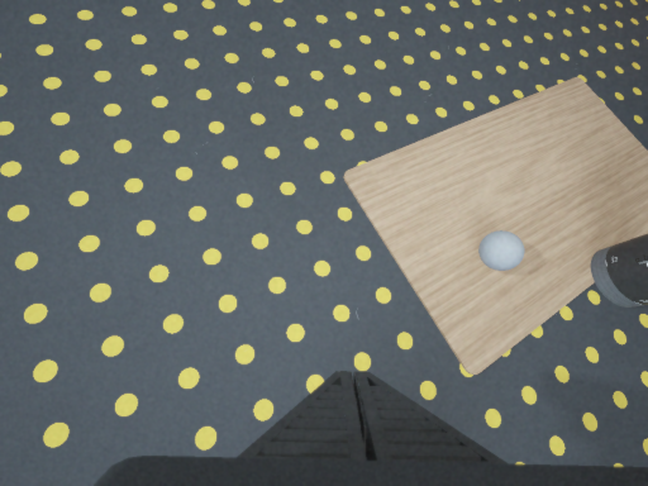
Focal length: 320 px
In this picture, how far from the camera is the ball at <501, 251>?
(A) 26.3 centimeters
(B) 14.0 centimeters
A
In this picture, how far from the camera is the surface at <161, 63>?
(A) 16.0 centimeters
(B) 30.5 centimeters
B
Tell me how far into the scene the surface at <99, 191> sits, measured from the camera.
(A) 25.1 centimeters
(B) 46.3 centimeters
A
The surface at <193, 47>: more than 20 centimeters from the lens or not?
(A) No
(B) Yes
B
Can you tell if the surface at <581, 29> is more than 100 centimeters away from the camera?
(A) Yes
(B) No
B
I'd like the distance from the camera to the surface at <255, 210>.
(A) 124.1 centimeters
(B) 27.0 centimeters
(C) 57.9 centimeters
B
